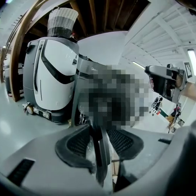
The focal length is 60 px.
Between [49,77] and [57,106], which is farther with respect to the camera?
[57,106]

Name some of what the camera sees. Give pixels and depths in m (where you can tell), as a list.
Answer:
- woven basket (62, 22)
- white-and-grey machine (54, 73): 0.477 m

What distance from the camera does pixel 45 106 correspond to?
22.12 inches

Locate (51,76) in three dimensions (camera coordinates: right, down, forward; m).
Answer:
(-0.471, -0.216, 0.469)

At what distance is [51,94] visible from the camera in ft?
1.770

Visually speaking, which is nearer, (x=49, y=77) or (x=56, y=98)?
(x=49, y=77)

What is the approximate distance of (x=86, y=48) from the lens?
1.392 meters

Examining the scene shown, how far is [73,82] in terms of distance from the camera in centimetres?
83.0

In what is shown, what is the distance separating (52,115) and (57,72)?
0.533 m

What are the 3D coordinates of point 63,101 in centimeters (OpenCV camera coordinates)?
(-44.6, 4.8, 69.1)

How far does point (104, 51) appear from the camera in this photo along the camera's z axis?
4.791 feet

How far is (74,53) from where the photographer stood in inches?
22.20

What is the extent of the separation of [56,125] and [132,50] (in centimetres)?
403.7

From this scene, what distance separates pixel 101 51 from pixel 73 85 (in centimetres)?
140.5

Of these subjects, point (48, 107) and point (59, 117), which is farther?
point (59, 117)

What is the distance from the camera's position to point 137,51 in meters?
2.016

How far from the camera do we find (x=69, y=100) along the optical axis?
0.844 metres

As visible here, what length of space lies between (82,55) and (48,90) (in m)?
1.039
